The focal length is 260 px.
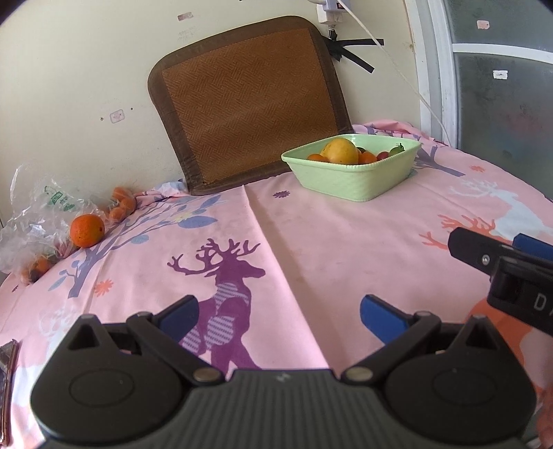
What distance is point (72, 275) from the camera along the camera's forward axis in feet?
1.00

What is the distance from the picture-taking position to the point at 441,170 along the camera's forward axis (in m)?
0.36

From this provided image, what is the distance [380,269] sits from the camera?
214 mm

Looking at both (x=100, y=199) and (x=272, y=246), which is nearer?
(x=272, y=246)

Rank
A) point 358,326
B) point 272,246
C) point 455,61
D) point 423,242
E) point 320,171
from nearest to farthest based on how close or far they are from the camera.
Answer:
point 358,326 → point 423,242 → point 272,246 → point 320,171 → point 455,61

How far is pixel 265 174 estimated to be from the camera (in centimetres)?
48.6

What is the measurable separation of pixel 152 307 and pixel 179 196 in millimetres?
334

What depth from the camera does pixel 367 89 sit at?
53.5 centimetres

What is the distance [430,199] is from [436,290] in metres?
0.15

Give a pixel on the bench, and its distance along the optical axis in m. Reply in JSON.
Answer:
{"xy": [346, 249], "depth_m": 0.245}

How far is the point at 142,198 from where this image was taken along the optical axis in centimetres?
52.0

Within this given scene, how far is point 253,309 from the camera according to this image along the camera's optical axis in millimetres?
203

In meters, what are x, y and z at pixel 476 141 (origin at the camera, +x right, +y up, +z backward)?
(0.465, 0.231, -0.457)

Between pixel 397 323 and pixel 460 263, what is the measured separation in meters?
0.15

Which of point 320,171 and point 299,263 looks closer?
point 299,263

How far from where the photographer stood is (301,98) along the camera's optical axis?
1.622 feet

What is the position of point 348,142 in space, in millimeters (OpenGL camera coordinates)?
(95, 138, -348)

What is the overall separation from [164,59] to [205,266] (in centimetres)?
45.0
